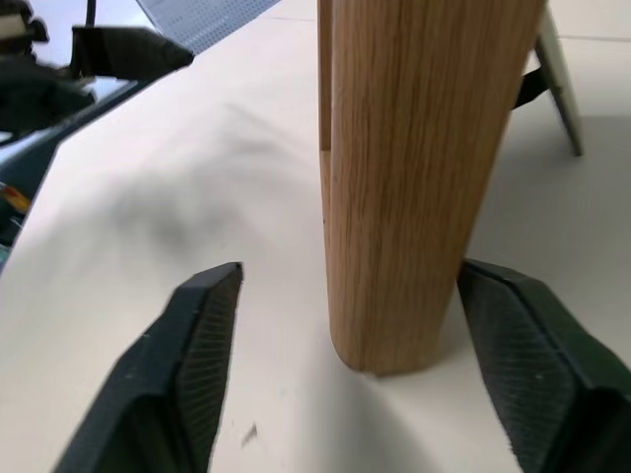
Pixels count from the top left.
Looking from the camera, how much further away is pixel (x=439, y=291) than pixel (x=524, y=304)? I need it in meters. 0.028 m
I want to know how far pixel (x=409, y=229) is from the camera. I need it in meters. 0.084 m
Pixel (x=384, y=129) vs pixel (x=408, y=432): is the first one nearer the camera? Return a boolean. True
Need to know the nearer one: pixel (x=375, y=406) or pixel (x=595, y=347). Pixel (x=595, y=347)
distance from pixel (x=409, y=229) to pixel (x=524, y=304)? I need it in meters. 0.026 m
